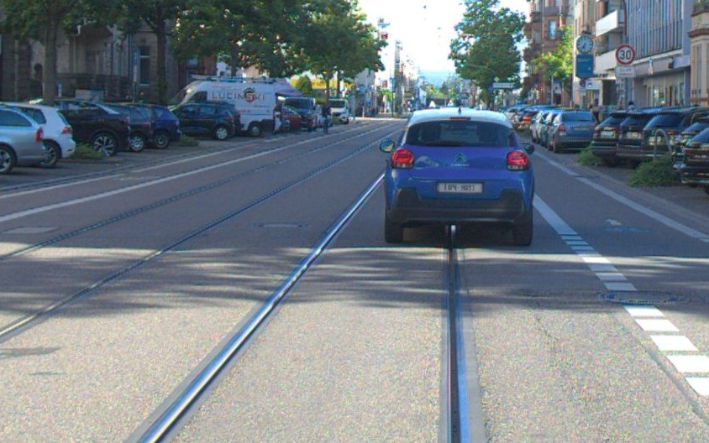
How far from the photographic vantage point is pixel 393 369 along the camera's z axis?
8152 millimetres

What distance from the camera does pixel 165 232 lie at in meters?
16.9

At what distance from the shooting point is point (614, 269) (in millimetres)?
12904

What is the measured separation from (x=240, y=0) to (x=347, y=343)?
4455cm

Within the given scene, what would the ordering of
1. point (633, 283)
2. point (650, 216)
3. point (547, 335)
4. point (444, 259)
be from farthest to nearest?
point (650, 216), point (444, 259), point (633, 283), point (547, 335)

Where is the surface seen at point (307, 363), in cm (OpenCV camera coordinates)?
(-28, 81, 832)

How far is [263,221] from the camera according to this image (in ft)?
60.5

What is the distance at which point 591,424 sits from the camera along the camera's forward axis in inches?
263

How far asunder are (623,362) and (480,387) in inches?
47.5

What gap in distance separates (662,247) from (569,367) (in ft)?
24.6

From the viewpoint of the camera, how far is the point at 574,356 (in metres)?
8.53

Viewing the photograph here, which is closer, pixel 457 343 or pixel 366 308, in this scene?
pixel 457 343

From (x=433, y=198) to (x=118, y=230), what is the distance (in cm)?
458

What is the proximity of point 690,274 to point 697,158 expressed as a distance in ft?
39.8

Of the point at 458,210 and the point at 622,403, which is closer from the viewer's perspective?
the point at 622,403

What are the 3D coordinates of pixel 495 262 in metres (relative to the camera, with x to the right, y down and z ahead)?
(1.41, 0.39, 13.55)

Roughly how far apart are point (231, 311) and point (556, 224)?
880cm

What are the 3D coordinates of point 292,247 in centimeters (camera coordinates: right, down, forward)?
(-66, 27, 1493)

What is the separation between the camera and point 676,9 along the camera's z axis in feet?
243

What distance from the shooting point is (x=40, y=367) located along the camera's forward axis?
27.0ft

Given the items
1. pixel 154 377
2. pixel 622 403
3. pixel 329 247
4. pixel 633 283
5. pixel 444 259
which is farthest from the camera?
pixel 329 247

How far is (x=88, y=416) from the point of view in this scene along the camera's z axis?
6.99 metres

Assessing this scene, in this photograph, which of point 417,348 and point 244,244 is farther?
point 244,244
